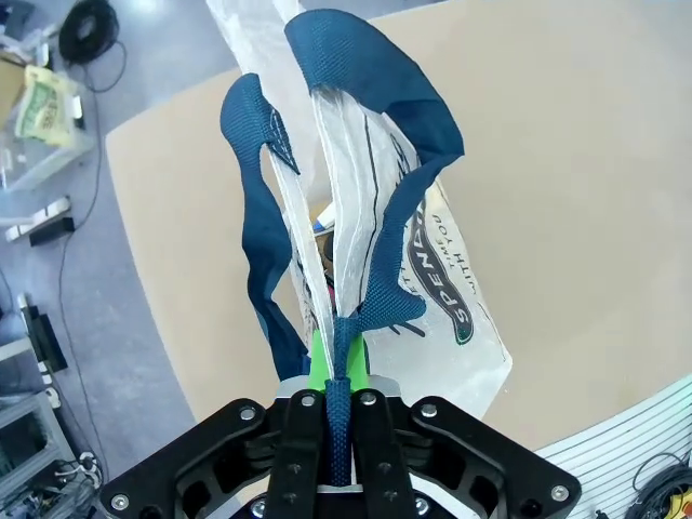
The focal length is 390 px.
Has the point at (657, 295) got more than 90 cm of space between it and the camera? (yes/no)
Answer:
no
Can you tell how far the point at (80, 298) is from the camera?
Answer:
Around 162.0 cm.
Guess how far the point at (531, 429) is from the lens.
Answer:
Depth: 44.8 cm.
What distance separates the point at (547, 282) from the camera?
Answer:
Roughly 43.3 cm.
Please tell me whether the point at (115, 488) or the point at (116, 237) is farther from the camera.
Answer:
The point at (116, 237) is further.
